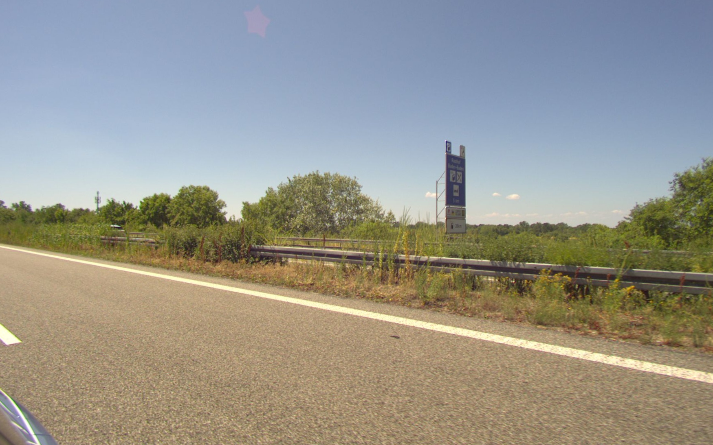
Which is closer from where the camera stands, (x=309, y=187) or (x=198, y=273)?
(x=198, y=273)

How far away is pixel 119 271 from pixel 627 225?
30.7m

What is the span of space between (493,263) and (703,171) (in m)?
31.0

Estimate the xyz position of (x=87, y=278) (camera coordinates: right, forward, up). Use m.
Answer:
(-7.38, 10.96, -1.49)

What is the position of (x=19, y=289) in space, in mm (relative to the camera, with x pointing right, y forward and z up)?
(-7674, 9053, -1470)

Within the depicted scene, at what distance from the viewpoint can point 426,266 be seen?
28.5 ft

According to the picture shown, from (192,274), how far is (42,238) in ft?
71.3

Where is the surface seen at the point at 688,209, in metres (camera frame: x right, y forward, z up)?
(23.24, 29.15, 0.92)

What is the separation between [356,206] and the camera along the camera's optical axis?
167 feet

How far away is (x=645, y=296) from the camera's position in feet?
21.8

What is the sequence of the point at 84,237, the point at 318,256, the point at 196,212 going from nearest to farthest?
the point at 318,256 → the point at 84,237 → the point at 196,212

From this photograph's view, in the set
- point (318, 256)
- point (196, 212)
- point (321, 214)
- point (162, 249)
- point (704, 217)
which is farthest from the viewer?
point (196, 212)

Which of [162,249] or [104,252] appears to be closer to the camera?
[162,249]

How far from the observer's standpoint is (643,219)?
28.3m

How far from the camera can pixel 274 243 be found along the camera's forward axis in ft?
41.3

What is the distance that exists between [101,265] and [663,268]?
16.0m

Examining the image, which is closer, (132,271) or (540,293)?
(540,293)

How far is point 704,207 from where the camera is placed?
1095 inches

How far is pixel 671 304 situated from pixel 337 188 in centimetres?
4489

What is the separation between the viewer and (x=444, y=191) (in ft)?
98.8

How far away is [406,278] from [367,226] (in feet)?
102

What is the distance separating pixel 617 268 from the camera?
645 cm

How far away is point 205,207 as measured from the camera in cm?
6302
